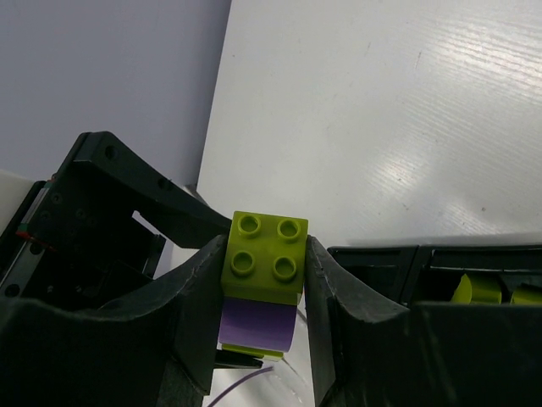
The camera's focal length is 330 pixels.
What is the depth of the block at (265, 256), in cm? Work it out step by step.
True size ≈ 3.4 cm
Opposite edges: (260, 300), (270, 215)
Apparent size = √((270 - 260)² + (300 - 215)²) = 86 px
Distance from the camera = focal length × true size / apparent size = 330 × 3.4 / 86 = 13.0 cm
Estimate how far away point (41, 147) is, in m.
0.55
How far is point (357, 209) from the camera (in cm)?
41.1
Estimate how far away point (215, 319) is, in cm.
11.3
